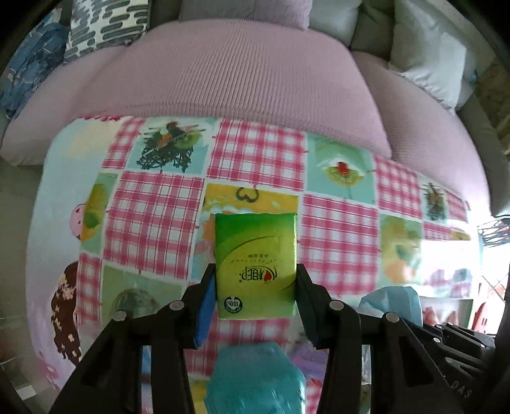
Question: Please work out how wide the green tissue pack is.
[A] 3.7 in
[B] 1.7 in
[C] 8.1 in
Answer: B

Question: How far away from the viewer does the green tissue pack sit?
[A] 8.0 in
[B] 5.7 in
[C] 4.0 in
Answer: C

